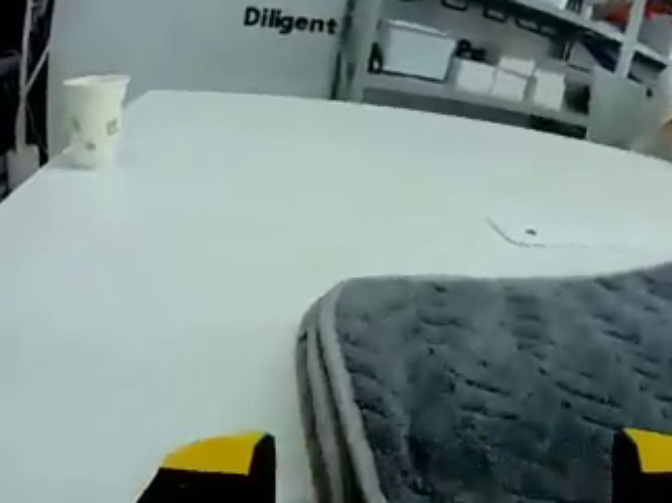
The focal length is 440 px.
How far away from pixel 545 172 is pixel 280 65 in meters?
2.061

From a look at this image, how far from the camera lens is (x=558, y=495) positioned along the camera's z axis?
0.114 metres

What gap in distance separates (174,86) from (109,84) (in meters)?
2.112

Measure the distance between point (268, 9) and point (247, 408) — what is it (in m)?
2.448

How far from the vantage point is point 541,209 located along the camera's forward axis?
1.468 ft

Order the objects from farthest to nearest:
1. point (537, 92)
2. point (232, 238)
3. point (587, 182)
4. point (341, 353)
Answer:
point (537, 92) → point (587, 182) → point (232, 238) → point (341, 353)

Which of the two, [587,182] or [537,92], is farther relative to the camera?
[537,92]

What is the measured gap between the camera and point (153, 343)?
20.5 cm

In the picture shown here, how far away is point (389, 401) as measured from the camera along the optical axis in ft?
0.477

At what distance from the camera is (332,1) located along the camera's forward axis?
2208 mm

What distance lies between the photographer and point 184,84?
223.6 centimetres

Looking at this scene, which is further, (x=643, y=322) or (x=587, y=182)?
(x=587, y=182)

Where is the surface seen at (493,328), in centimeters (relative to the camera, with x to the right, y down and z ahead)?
(7.2, 3.6, 19.4)

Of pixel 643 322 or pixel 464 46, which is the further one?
pixel 464 46

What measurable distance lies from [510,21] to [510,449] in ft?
9.581

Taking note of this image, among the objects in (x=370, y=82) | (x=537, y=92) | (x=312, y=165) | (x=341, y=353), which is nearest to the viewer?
(x=341, y=353)

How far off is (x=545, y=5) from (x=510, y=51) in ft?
2.446

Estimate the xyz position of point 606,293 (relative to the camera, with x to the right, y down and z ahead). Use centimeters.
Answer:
(16.4, 2.7, 23.4)

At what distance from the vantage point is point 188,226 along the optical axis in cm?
31.9

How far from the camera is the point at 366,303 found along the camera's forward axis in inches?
7.80

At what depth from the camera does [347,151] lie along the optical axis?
0.548 meters

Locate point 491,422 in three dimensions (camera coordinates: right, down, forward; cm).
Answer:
(5.4, 6.3, 14.4)

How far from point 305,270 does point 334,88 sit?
2.366 meters
